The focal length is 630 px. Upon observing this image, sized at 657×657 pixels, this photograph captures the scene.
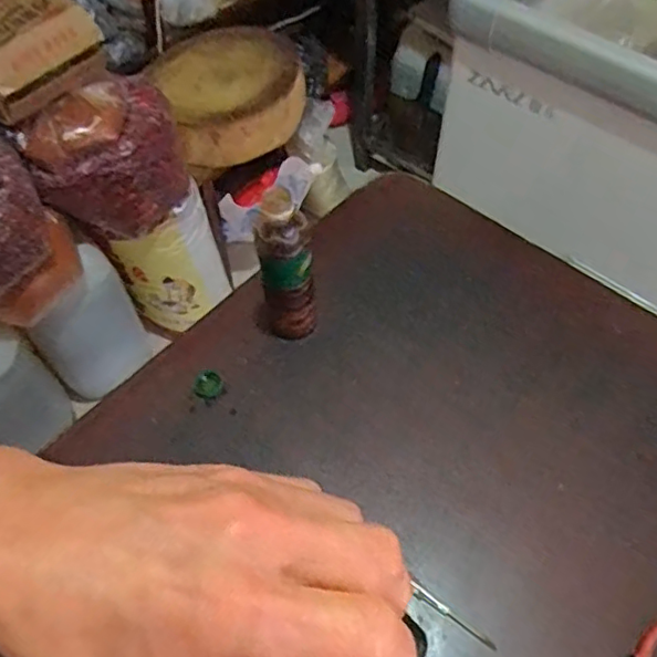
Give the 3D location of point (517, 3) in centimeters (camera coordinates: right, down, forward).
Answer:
(35.0, -60.3, 117.6)

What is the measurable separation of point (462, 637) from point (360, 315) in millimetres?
378

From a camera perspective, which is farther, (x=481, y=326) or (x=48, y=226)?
(x=48, y=226)

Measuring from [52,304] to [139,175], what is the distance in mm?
316

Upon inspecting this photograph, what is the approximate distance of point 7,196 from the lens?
1046 millimetres

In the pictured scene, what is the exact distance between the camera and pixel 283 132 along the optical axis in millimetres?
1459

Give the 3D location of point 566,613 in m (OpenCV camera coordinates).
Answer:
(0.228, 0.273, 0.607)

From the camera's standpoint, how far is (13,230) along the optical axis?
1046 mm

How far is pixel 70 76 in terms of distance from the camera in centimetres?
115.2

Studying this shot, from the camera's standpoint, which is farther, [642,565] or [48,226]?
[48,226]

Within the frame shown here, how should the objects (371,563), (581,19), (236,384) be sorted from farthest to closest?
(581,19) → (236,384) → (371,563)

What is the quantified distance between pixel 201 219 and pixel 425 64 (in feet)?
2.682

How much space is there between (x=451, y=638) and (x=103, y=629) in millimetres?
492

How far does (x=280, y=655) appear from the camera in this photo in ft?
0.600

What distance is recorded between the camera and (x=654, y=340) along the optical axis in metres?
0.793

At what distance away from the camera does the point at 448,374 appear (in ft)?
2.466

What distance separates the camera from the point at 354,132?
205.4 centimetres

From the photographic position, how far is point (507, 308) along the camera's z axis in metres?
0.811

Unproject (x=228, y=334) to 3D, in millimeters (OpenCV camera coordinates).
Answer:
(-122, 7, 773)

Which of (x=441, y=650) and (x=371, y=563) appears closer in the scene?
(x=371, y=563)

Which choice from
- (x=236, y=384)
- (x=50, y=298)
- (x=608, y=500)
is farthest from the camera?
(x=50, y=298)

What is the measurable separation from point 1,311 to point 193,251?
41.6cm

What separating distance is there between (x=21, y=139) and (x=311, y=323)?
0.696 meters
